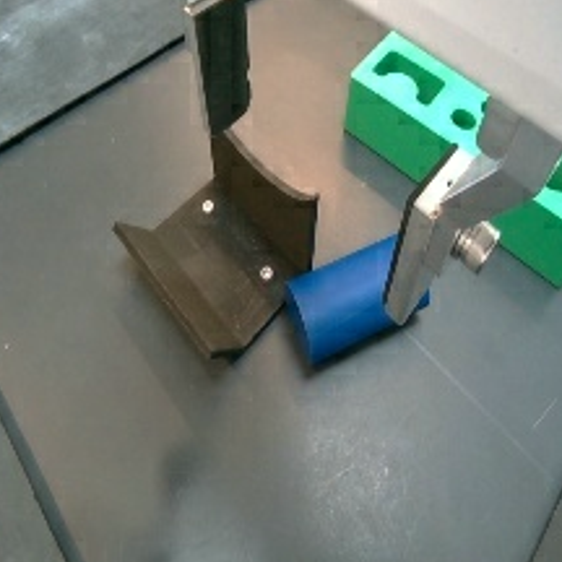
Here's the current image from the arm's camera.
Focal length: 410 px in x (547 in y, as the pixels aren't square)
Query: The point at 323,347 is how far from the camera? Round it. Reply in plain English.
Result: Depth: 29 centimetres.
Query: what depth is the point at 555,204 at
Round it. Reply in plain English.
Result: 31 centimetres or so.
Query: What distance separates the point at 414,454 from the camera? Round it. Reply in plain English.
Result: Estimated at 28 centimetres.
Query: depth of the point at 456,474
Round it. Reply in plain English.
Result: Roughly 27 centimetres.
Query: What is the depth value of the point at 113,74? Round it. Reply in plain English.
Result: Roughly 44 centimetres from the viewpoint.
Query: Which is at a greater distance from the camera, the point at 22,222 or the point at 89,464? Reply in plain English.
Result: The point at 22,222 is more distant.
